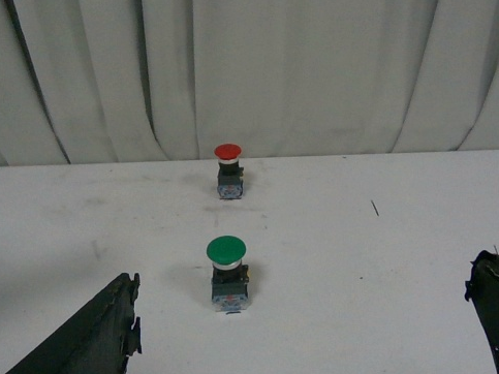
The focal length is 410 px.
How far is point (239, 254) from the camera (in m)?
0.390
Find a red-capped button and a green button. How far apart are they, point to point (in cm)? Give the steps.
Red-capped button: at (228, 151), depth ≈ 57.7 cm
Green button: at (226, 250), depth ≈ 39.4 cm
Difference in the image plane ≈ 10.9 cm
Depth difference = 57.7 - 39.4 = 18.3 cm
Total distance = sqrt(difference in the image plane^2 + depth difference^2) = sqrt(10.9^2 + 18.3^2) = 21.3 cm
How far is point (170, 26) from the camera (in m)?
0.568
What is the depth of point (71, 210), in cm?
59.9
